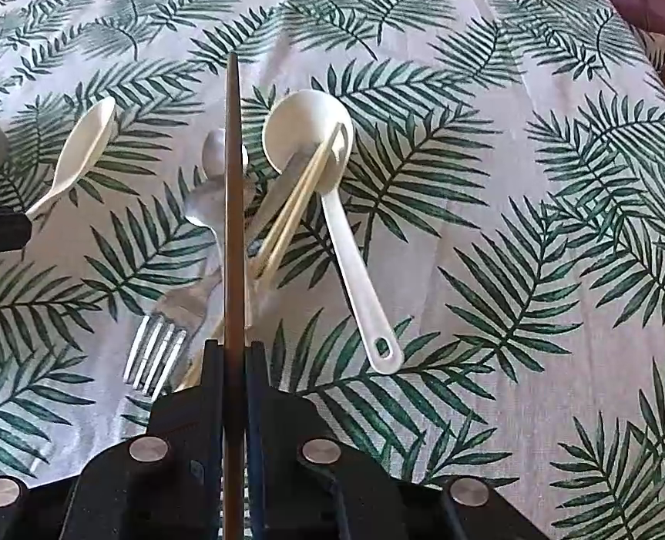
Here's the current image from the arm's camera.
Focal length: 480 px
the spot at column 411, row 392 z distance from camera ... 212 millimetres.
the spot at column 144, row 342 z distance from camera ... 223 millimetres.
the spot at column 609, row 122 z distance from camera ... 303 millimetres.
